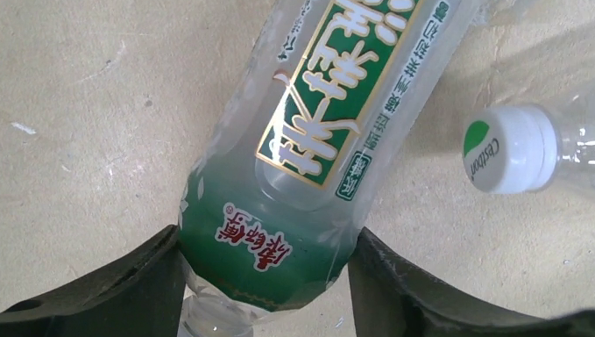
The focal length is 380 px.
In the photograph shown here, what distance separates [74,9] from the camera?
147 millimetres

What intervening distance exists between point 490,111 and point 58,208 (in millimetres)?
180

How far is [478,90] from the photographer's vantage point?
0.559 ft

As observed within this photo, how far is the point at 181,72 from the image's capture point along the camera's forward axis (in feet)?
0.512

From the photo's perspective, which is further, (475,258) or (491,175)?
(475,258)

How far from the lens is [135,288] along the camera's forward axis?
8.7cm

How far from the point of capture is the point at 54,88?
0.152 meters

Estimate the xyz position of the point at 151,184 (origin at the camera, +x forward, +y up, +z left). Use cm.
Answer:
(16.5, -0.7, 6.5)

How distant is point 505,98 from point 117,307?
173 millimetres

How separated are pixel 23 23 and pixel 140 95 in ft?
0.170

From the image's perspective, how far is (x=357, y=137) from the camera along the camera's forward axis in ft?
0.342

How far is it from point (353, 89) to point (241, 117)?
0.106 feet

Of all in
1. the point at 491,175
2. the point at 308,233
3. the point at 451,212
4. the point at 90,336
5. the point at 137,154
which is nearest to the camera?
the point at 90,336

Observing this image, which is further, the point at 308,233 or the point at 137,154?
the point at 137,154

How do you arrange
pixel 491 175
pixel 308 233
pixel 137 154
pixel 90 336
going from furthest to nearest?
1. pixel 137 154
2. pixel 491 175
3. pixel 308 233
4. pixel 90 336

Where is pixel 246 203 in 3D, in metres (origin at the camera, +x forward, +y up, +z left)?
(0.106, -0.010, 0.014)

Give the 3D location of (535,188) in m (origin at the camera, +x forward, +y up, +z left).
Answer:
(0.132, -0.007, -0.083)

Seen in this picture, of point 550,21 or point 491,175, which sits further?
point 550,21

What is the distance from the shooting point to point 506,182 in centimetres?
13.3

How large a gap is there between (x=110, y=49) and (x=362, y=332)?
143mm

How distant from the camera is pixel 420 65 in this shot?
4.06 inches

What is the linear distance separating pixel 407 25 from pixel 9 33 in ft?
0.498

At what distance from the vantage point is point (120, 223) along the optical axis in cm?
16.7
